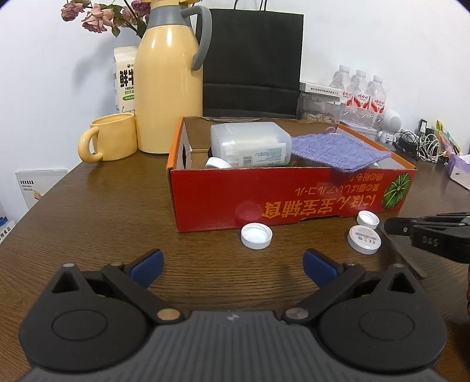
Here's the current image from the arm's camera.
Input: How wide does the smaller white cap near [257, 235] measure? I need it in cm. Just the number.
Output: 3.0
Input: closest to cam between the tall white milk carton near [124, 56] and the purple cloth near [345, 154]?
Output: purple cloth
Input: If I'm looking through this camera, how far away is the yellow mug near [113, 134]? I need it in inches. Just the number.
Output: 13.8
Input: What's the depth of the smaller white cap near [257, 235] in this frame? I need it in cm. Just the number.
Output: 20.7
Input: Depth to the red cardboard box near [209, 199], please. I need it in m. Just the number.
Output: 0.199
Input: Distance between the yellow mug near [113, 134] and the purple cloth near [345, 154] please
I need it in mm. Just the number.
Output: 377
